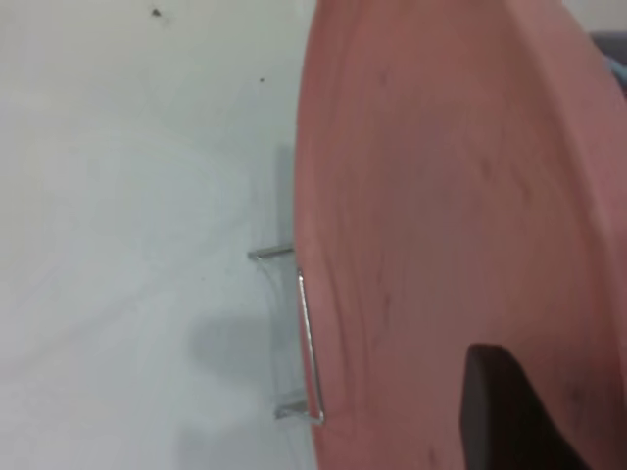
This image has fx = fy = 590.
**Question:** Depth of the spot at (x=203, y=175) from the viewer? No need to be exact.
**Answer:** Maybe 0.33m.

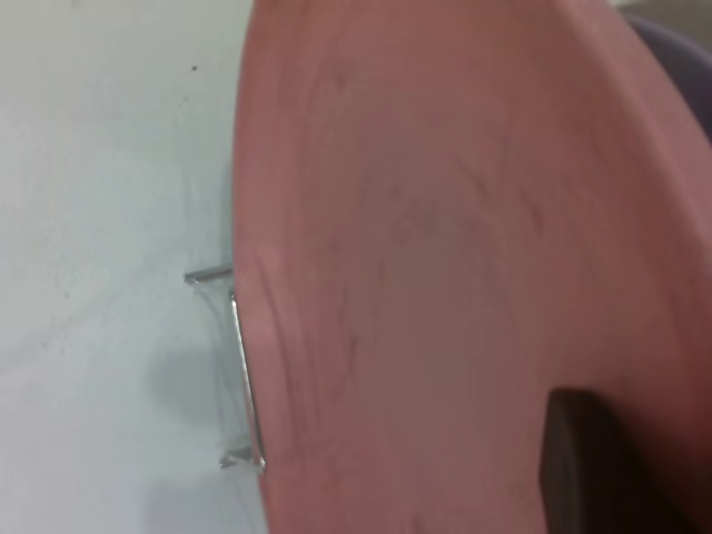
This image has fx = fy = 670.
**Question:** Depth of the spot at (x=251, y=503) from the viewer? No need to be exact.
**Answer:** Maybe 0.32m.

